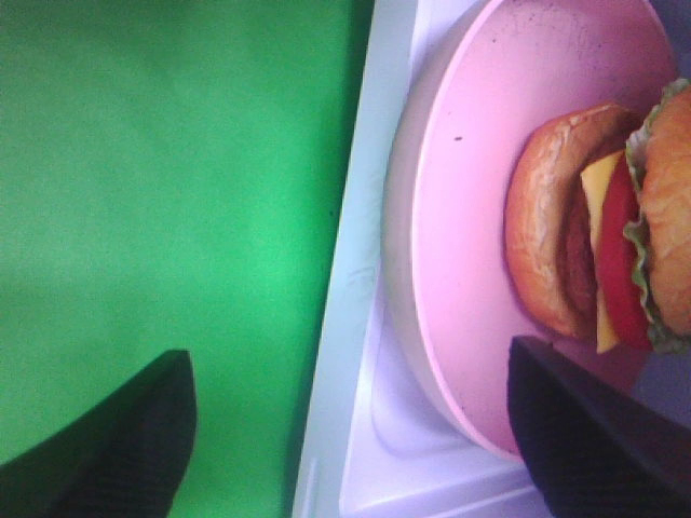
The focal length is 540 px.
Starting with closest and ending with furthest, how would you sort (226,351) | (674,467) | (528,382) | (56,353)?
(674,467)
(528,382)
(56,353)
(226,351)

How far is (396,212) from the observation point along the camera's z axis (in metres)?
0.172

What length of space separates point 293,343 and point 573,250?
0.123 metres

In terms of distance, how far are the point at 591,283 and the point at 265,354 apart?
0.443 ft

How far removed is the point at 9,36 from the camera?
0.164 metres

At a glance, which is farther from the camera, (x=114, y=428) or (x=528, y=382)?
(x=528, y=382)

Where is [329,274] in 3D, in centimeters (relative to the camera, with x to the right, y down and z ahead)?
(-0.8, 1.6, 24.6)

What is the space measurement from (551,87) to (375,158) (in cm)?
9.1

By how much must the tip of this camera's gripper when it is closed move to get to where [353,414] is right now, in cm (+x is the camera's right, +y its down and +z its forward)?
(0.2, 3.4, 8.0)

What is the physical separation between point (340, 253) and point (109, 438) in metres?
0.142

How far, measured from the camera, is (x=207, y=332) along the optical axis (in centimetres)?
21.1

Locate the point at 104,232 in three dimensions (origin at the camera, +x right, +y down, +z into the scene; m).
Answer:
(-0.082, -0.002, 0.184)

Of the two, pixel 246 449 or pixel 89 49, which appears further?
pixel 246 449

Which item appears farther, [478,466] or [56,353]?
[478,466]

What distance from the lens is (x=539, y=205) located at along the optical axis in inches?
8.49

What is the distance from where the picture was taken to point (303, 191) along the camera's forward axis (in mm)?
232

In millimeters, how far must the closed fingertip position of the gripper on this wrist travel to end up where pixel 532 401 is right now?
39

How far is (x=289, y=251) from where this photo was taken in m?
0.231

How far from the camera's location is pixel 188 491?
0.216 meters

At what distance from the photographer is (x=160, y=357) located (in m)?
0.104

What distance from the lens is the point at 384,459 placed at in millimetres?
223

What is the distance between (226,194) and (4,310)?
8.2cm

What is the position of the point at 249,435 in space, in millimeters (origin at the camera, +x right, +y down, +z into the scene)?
(-41, 84, 231)

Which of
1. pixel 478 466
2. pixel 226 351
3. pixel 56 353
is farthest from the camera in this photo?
pixel 478 466

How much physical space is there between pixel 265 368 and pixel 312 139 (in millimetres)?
100

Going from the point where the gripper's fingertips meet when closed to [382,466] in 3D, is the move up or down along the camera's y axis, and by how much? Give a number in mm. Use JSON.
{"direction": "down", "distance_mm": 62}

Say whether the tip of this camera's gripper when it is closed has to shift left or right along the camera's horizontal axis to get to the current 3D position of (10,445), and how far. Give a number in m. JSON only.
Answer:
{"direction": "left", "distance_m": 0.044}
